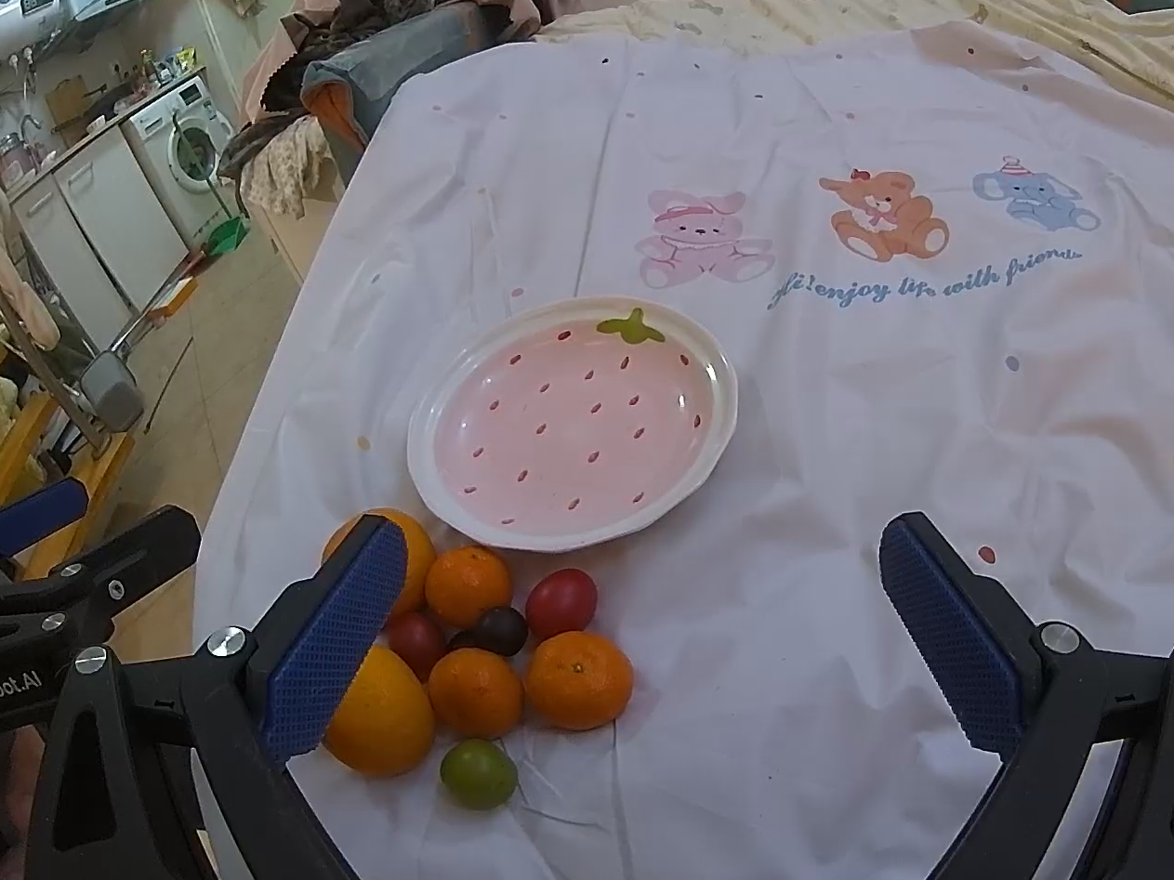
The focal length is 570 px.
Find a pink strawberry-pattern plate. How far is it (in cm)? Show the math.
Pixel: (710, 426)
Opposite edges: (413, 480), (733, 369)
Size in the image = sqrt((733 - 413)^2 + (480 - 369)^2) = 339 px
Physical size: about 19.6 cm
Distance from the camera = focal length * physical size / size in the image = 570 * 19.6 / 339 = 33.0 cm
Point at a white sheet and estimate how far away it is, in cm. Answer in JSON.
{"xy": [947, 408], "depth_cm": 29.5}
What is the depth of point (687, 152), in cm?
57.8
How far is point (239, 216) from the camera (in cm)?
215.8
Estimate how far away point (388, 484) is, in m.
0.317
